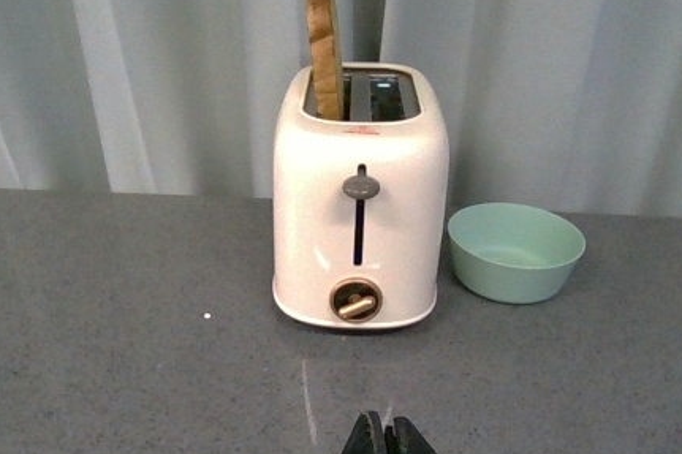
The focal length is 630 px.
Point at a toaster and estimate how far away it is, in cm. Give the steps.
Pixel: (359, 181)
Opposite edges: (274, 196), (445, 196)
Apparent size = 445 - 274 = 171 px
Actual size ≈ 12.2 cm
Depth = focal length · actual size / apparent size = 630 · 12.2 / 171 = 44.9 cm
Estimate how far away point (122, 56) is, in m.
0.624
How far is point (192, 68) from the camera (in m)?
0.668
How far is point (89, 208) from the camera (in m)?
0.713
